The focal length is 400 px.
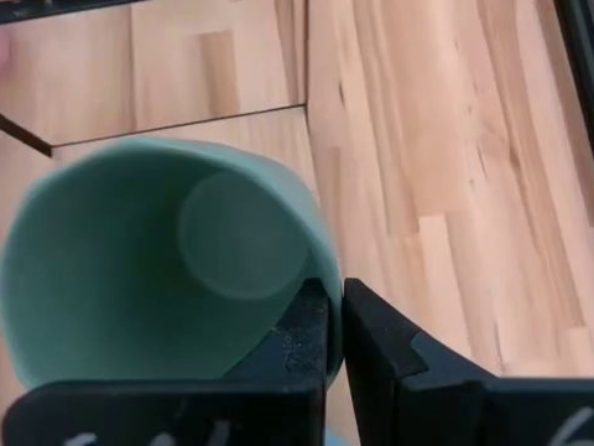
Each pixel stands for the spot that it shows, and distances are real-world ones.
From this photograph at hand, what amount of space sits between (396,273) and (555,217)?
0.140 metres

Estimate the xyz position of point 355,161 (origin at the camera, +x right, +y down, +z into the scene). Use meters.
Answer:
(0.050, -0.052, 0.343)

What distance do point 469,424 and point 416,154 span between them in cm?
32.2

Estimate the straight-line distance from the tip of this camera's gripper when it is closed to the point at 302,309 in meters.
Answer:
0.026

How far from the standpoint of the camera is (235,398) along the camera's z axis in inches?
1.35

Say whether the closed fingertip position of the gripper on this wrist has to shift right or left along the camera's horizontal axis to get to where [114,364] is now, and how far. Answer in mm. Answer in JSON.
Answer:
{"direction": "left", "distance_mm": 66}

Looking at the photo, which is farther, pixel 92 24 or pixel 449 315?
pixel 92 24

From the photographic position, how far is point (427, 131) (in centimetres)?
34.5

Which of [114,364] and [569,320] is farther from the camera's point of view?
[569,320]

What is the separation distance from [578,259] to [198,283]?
12.27 inches

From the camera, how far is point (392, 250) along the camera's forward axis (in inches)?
12.93

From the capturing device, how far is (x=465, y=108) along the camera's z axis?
13.67 inches

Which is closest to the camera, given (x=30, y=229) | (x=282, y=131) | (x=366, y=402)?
(x=366, y=402)

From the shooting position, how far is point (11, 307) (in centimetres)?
9.9

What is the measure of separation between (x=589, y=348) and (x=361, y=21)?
1.098ft

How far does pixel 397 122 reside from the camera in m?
0.347

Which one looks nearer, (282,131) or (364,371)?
(364,371)

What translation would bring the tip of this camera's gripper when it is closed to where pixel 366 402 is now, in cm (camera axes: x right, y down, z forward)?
(0.3, 1.6, -3.0)

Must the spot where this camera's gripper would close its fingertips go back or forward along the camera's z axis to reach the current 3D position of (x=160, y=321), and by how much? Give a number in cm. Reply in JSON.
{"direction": "forward", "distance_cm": 3.4}

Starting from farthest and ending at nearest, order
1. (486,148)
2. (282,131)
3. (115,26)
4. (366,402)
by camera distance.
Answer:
(115,26), (486,148), (282,131), (366,402)

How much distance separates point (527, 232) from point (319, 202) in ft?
0.567

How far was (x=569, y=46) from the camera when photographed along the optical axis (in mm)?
353

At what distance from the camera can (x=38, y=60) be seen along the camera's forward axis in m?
0.374

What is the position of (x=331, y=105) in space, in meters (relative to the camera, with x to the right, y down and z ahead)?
(0.030, -0.103, 0.353)

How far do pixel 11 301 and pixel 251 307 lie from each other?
8.3 centimetres

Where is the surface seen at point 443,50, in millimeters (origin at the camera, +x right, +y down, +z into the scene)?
(132, -155, 358)

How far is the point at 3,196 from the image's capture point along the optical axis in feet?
1.153
